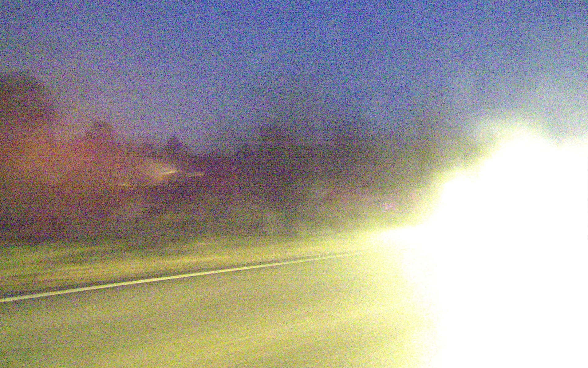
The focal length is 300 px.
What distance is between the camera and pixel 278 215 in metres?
9.85

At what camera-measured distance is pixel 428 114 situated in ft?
48.3

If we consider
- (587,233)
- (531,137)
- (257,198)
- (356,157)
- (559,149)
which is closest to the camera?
(587,233)

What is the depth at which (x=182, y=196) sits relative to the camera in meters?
8.57

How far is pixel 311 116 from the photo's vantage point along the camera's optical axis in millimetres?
10960

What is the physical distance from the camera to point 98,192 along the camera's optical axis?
8.44 meters

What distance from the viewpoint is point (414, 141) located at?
14.2 meters

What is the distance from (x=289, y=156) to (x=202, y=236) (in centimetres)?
447

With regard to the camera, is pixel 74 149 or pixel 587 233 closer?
pixel 587 233

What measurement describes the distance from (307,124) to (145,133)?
541cm

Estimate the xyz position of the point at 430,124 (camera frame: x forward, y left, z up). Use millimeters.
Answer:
(15104, -6844, 2838)

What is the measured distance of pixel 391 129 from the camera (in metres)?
13.6

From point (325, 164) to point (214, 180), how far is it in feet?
13.6

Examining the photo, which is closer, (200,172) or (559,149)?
(200,172)

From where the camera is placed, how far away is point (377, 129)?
12984mm

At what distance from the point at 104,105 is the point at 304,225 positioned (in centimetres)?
626

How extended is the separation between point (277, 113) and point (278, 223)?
12.7 feet

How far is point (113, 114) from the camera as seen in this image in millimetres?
8052

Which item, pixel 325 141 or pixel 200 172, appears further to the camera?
pixel 325 141

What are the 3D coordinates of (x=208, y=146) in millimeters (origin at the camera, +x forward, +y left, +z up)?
(9397, 2655, 1120)

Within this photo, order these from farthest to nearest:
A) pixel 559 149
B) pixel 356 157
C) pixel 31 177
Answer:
pixel 559 149, pixel 356 157, pixel 31 177

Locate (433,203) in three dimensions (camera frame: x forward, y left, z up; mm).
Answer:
(14476, -6681, -896)

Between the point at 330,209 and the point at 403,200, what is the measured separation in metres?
4.08
